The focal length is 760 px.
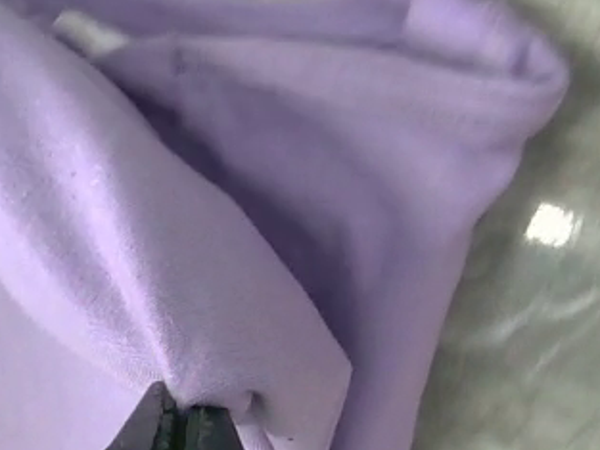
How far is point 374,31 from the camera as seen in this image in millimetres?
190

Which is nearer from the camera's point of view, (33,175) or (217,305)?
(217,305)

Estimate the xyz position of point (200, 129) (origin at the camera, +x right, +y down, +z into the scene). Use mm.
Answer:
(-28, -26, 213)

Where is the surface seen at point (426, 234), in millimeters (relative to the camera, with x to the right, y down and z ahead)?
(30, 3, 186)

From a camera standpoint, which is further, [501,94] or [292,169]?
[292,169]

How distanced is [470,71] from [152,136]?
0.234 ft

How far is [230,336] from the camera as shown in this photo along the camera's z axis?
0.142 meters

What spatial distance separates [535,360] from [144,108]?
0.418 ft

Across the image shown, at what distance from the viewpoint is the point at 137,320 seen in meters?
0.146

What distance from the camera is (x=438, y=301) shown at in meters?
0.191

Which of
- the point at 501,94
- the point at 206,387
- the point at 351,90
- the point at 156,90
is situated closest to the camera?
the point at 206,387

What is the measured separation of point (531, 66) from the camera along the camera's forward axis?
0.168m

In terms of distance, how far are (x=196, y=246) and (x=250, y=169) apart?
0.058 m

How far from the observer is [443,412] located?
0.723 feet

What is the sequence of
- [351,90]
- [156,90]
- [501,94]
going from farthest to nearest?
[156,90] → [351,90] → [501,94]

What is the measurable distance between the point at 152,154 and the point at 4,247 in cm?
4.1

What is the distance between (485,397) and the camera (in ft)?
0.695

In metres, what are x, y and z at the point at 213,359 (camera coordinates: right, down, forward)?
(-0.016, 0.025, 0.137)

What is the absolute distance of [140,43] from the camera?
8.60 inches

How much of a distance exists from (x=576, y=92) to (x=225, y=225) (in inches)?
3.24

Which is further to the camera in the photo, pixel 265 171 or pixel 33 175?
pixel 265 171

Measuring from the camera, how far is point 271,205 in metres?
0.209
